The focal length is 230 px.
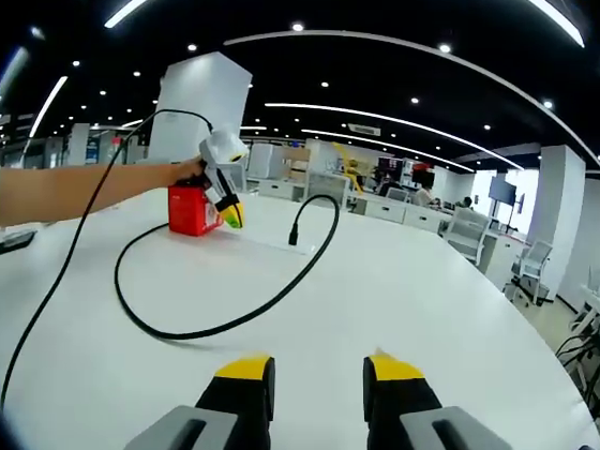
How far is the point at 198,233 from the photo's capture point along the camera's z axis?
1.376 feet

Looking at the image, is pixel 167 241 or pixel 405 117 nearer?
pixel 167 241

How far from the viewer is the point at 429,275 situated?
392 millimetres

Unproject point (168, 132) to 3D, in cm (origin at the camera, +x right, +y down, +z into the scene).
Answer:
(-191.6, -138.1, 270.3)

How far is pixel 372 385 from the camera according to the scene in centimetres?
7.2

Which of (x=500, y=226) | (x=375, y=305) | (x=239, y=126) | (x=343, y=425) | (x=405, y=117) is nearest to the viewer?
(x=343, y=425)

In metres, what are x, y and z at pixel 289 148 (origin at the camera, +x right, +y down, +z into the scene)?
(-0.151, -1.064, 3.019)

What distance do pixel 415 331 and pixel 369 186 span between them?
4431 millimetres

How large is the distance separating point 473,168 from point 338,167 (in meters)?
3.746

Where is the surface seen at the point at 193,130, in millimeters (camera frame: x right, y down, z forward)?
(-1443, -1298, 2628)

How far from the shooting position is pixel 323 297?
0.912ft

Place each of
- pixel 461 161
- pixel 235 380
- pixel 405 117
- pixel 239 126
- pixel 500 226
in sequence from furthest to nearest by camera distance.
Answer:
pixel 461 161 > pixel 405 117 > pixel 239 126 > pixel 500 226 > pixel 235 380

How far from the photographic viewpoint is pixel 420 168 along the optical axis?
15.031 feet

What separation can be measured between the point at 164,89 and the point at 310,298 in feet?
12.717

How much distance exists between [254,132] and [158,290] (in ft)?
19.717

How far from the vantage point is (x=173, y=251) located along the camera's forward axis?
13.53 inches

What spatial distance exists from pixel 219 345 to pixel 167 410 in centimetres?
8.2

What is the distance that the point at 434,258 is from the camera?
507 mm

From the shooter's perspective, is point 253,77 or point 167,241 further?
point 253,77

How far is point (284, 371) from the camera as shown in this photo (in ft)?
0.504

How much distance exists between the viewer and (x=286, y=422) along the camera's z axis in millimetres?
106

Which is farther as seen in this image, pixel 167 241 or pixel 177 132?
pixel 177 132

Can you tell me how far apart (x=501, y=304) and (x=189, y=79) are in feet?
12.289
